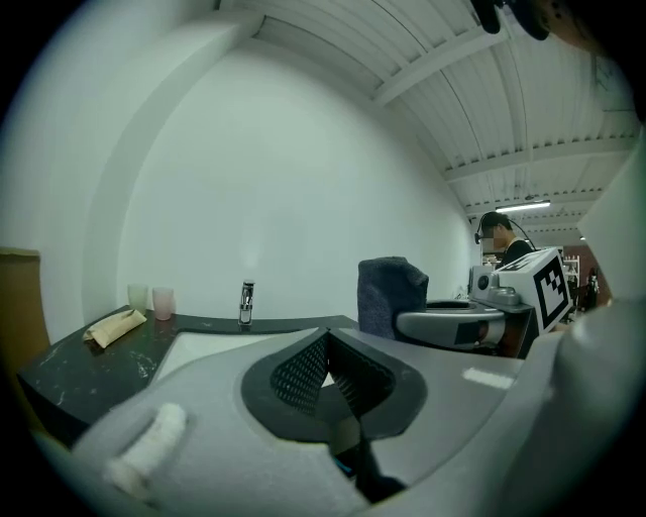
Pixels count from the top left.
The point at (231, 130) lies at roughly 0.52 m from the camera.
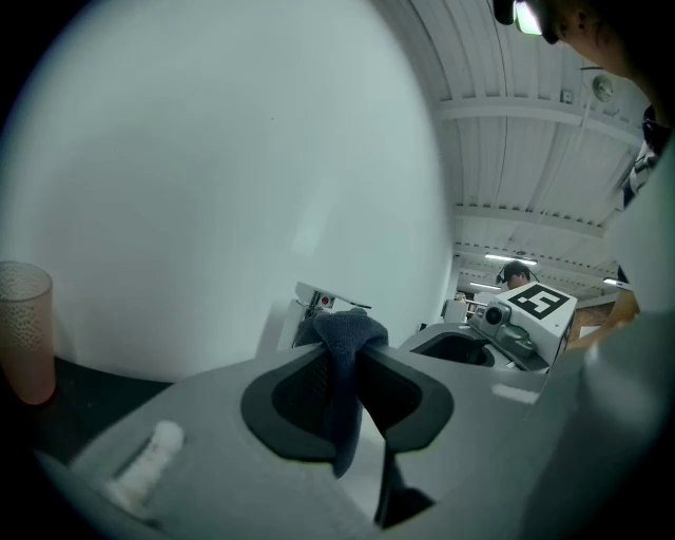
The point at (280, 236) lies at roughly 0.22 m from the camera.
